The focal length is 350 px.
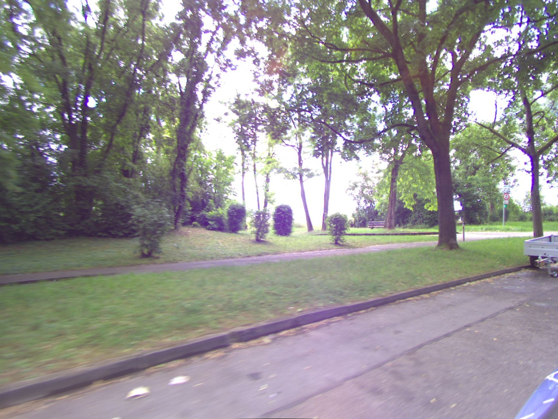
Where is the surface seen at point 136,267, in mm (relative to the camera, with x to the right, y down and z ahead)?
(-3709, 1451, 9028)

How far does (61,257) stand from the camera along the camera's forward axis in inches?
388

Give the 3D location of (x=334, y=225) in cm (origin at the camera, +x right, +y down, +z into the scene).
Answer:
(274, 73, 1685)

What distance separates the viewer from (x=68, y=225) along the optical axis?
43.9 feet

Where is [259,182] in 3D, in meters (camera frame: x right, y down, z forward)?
(-2.01, -2.71, 36.48)

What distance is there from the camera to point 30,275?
7.82 metres

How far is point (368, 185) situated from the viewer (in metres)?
49.0

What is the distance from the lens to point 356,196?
176ft

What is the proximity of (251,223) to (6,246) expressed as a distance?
8.99m

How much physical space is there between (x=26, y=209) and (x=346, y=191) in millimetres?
43659

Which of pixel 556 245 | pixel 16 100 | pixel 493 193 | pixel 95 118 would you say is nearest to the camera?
pixel 16 100

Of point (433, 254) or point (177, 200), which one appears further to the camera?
point (177, 200)

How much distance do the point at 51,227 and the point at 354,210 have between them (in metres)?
44.7

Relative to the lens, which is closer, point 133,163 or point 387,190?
point 133,163

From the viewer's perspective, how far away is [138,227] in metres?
11.0

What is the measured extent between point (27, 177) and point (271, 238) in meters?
10.1

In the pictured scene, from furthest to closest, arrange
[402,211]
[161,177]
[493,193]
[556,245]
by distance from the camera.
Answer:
[402,211] > [493,193] > [161,177] > [556,245]

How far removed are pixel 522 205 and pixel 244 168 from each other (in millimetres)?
34405

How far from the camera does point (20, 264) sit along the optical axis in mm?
8901

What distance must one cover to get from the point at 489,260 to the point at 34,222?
14320mm

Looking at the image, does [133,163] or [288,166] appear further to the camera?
[288,166]

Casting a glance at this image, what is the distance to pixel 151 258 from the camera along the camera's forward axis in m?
10.8

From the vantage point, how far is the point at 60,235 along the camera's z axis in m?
12.9
